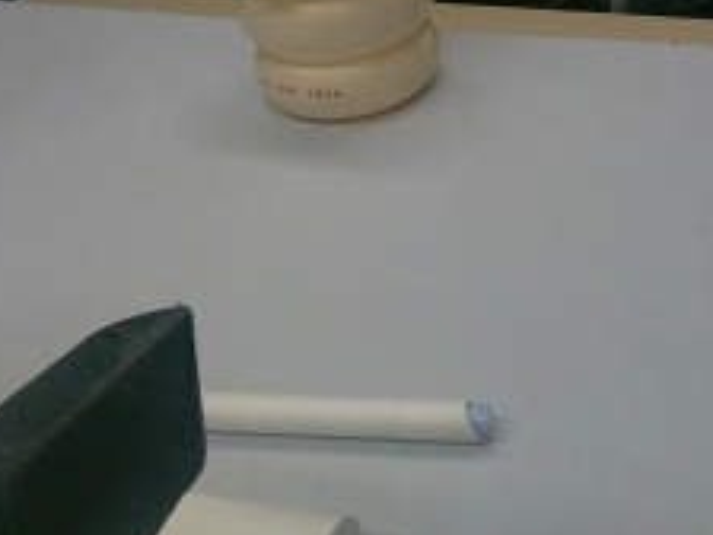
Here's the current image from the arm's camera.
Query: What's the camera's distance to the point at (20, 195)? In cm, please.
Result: 37.4 centimeters
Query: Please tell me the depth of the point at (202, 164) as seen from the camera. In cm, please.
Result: 36.7 centimeters
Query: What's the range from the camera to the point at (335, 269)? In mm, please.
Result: 284 millimeters
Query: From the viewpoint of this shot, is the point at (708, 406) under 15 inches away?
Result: Yes
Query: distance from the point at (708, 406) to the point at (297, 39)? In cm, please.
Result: 24.8 centimeters
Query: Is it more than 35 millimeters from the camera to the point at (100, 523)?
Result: Yes
